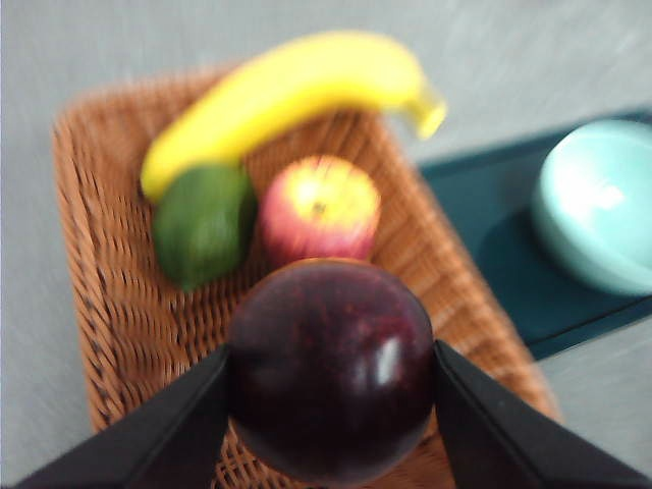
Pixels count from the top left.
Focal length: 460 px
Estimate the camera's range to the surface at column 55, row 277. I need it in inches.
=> 11.6 in.
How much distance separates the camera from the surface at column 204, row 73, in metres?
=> Roughly 0.310 m.
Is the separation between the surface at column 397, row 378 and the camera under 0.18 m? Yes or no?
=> yes
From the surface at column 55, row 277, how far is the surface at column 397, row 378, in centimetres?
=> approx 27.3 cm
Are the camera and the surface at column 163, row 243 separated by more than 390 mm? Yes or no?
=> no
